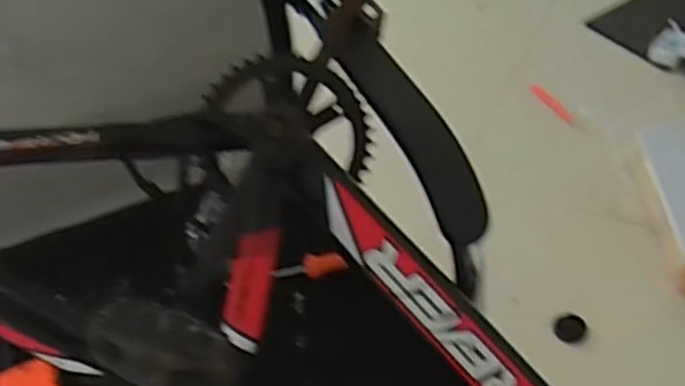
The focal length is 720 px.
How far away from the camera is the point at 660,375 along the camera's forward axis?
3.714 feet

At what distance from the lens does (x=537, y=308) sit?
3.937 feet

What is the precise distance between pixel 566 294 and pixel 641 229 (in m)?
0.214

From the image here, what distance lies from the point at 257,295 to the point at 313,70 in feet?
0.689

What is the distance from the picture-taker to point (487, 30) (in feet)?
5.712

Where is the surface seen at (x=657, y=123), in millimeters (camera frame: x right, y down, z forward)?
(594, -130, 1358)

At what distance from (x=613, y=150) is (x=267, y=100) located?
0.941 metres

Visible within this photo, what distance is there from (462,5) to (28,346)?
1617mm

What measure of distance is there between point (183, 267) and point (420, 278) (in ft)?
0.869

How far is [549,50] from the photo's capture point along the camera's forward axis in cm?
157.0

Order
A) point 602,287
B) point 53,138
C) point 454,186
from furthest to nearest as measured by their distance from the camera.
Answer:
point 602,287, point 454,186, point 53,138

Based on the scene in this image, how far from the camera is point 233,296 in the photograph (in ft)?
1.932

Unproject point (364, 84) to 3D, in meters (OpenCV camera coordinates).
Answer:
(0.020, -0.098, 0.646)

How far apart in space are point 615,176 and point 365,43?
0.861 m

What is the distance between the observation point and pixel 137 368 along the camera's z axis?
417 mm

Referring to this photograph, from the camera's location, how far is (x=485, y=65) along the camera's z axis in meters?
1.624

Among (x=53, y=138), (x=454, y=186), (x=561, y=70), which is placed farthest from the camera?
(x=561, y=70)

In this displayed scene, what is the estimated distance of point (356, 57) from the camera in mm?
658

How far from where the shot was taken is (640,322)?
116.6 centimetres

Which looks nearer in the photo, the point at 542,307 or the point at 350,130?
the point at 350,130

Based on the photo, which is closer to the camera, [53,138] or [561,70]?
[53,138]

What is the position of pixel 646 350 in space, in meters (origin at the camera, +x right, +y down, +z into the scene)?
(0.478, 0.248, 1.145)

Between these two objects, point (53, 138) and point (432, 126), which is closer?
point (53, 138)
